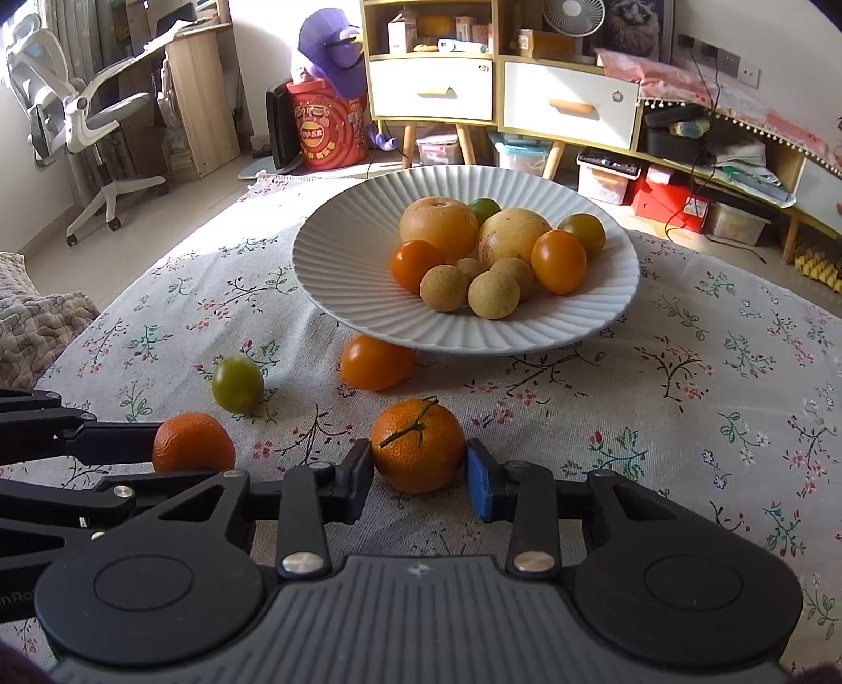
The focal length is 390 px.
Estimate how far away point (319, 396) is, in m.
0.193
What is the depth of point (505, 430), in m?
0.174
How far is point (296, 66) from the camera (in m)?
1.034
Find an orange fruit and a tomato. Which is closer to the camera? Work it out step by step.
Orange fruit: pixel (416, 438), depth: about 12.6 cm
Tomato: pixel (372, 364), depth: about 18.3 cm
Compare the depths: 12.6 < 18.3
Answer: orange fruit
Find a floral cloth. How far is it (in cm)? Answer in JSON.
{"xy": [705, 395], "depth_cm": 17.5}
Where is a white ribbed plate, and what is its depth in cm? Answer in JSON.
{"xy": [343, 248], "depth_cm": 23.9}
